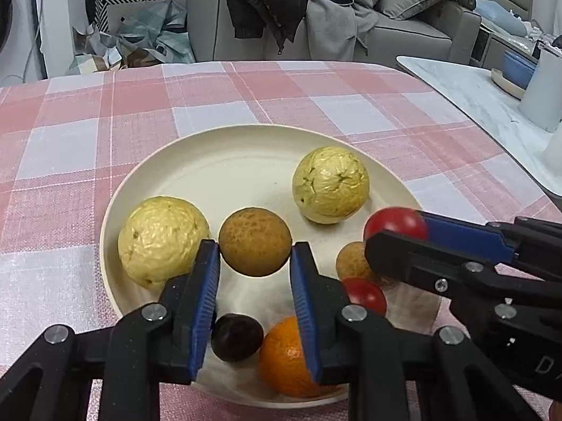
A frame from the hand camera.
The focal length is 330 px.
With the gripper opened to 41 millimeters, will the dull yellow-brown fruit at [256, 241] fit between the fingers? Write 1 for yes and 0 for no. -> 1
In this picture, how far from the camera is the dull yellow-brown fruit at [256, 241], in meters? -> About 0.115 meters.
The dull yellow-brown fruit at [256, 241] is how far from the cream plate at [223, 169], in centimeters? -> Roughly 12.6 centimeters in a straight line.
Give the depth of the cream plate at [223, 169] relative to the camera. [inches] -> Somewhere near 9.3 inches.
